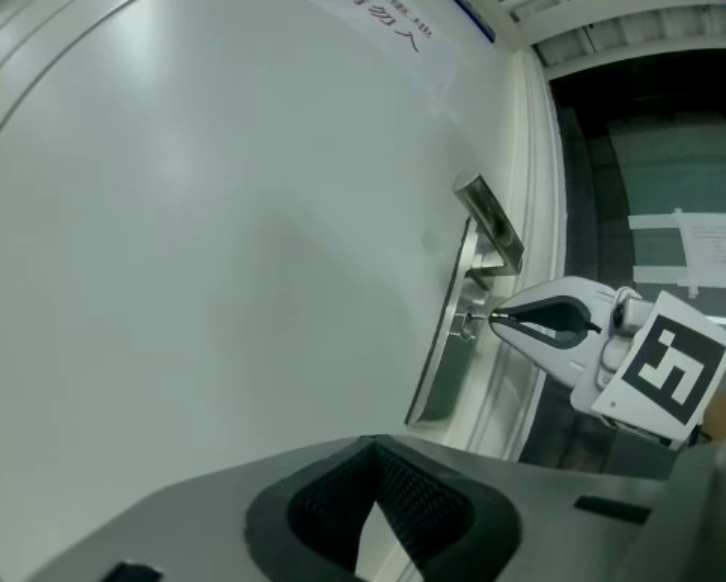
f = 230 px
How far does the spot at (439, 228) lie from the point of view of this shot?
23.8 cm
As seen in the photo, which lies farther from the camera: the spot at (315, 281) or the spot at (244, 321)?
the spot at (315, 281)
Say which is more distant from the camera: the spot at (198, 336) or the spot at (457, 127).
the spot at (457, 127)
